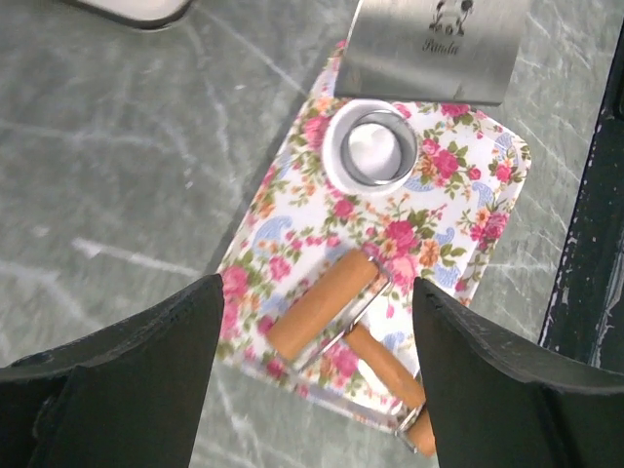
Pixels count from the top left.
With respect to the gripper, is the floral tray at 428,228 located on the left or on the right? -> Pretty sure it's right.
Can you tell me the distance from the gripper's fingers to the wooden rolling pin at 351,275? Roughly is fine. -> roughly 20 cm
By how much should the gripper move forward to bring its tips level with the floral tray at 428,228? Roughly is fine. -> About 17 cm, forward only.
